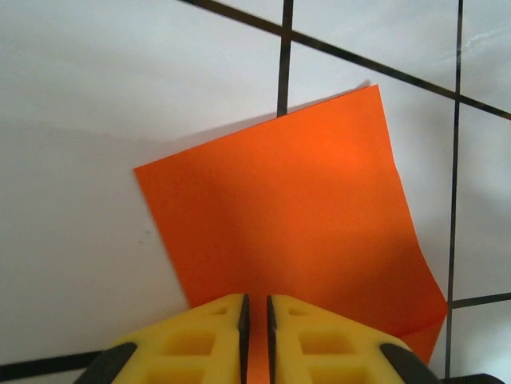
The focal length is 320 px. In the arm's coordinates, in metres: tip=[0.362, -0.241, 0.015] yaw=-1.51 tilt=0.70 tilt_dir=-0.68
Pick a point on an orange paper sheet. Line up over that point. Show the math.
Orange paper sheet: at (288, 206)
Going straight down, the gripper lands at: (249, 303)
Gap right in the image ≈ 0.015 m
Gap up in the image ≈ 0.030 m
Image right, in the arm's axes = (cos(yaw), sin(yaw)) = (cos(-1.51), sin(-1.51)) = (0.061, -0.998)
Image up, in the arm's axes = (-sin(yaw), cos(yaw)) = (0.998, 0.061)
Move = gap right · image right + gap up · image up = 0.015 · (0.061, -0.998) + 0.030 · (0.998, 0.061) = (0.031, -0.013) m
Goal = tip + move = (0.362, -0.241) + (0.031, -0.013) = (0.393, -0.254) m
Length of the move = √(0.031² + (-0.013)²) = 0.034 m
Already lined up (within 0.02 m)? 0.034 ≥ 0.02, so no
